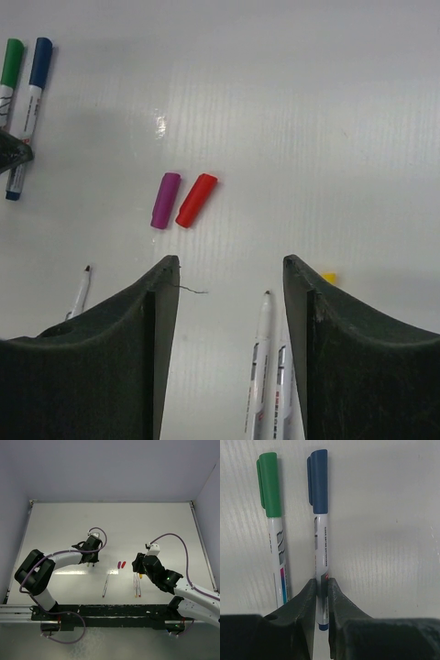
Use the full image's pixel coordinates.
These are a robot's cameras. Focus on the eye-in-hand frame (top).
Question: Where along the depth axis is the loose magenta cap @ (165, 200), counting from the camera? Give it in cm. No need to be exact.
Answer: 26 centimeters.

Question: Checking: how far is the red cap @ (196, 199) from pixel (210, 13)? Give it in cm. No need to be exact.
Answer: 14 centimeters.

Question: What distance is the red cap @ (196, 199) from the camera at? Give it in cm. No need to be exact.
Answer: 25 centimeters.

